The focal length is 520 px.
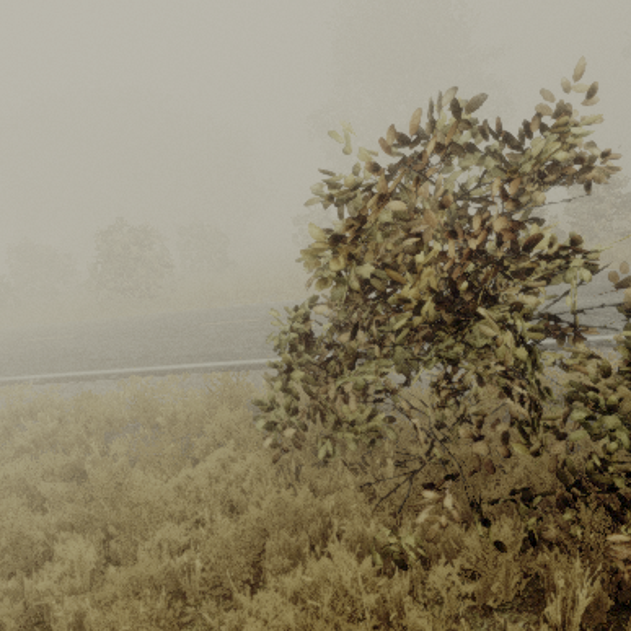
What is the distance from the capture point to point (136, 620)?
11.4 ft

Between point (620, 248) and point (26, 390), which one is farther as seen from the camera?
point (620, 248)

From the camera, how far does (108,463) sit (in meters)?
6.49

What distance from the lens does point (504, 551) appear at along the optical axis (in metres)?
3.38

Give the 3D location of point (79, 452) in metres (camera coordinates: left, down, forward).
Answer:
(3.09, 1.81, 6.94)

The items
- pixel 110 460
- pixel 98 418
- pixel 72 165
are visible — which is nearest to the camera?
pixel 110 460

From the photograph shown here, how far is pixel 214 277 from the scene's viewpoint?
2730 centimetres

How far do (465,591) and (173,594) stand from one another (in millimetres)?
2459

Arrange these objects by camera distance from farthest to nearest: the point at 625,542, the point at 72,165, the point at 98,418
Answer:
the point at 72,165, the point at 98,418, the point at 625,542

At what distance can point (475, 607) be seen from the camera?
3.75m

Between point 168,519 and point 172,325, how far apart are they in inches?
416

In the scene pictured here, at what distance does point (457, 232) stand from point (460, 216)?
1.25 meters

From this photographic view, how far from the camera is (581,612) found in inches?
125

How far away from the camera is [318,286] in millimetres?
3737

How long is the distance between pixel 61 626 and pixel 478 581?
3.07 m

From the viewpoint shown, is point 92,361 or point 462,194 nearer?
point 462,194

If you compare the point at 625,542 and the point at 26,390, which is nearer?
the point at 625,542

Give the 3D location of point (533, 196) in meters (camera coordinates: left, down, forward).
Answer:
(-1.68, -0.91, 3.96)

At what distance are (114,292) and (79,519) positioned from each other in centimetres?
1920

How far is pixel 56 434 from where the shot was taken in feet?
26.6

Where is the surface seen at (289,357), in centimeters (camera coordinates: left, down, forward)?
(24, 41, 495)
